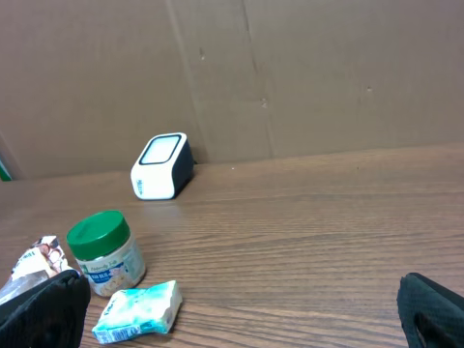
From the fingertips, how far forward (along the gripper axis) is the green-lidded jar?
[1] 57.5 centimeters [2] 20.7 centimeters [3] 34.5 centimeters
[2]
How far is the small teal packet from the end of the gripper fingers?
[1] 43.0 centimeters [2] 25.4 centimeters [3] 122.6 centimeters [4] 72.6 centimeters
[2]
How far must the arm move sideways so the gripper is aligned with the green-lidded jar?
[1] left: 16.3 centimeters [2] right: 16.3 centimeters
[1]
